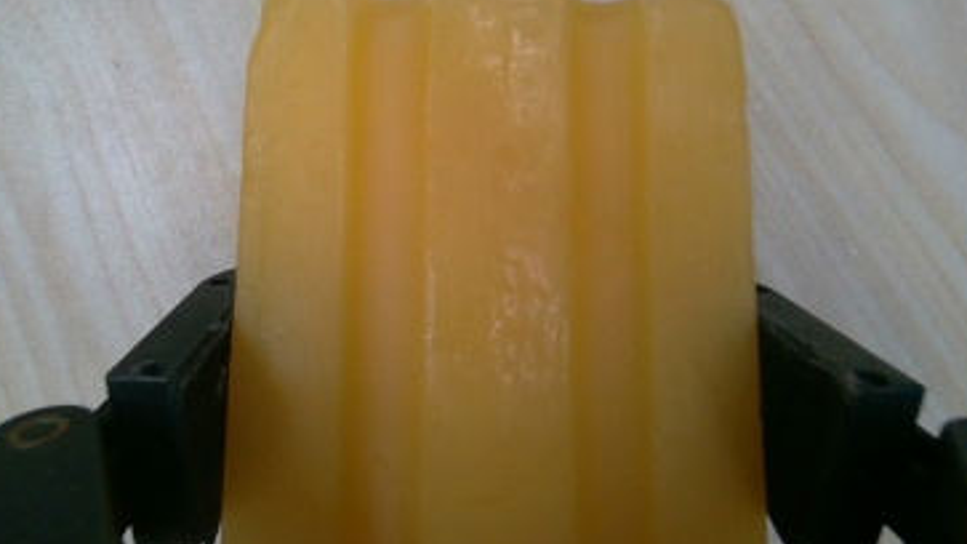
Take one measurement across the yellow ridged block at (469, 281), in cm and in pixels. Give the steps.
True size ≈ 6.9 cm
Opposite edges: (238, 281), (752, 281)
Apparent size = 752 − 238 = 514 px
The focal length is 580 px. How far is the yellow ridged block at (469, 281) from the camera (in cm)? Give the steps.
Depth = focal length × true size / apparent size = 580 × 6.9 / 514 = 7.8 cm
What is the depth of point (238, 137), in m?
0.11
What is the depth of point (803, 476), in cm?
6.9
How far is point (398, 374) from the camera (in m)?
0.07
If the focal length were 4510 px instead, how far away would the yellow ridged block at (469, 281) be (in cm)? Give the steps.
Depth = focal length × true size / apparent size = 4510 × 6.9 / 514 = 60.5 cm
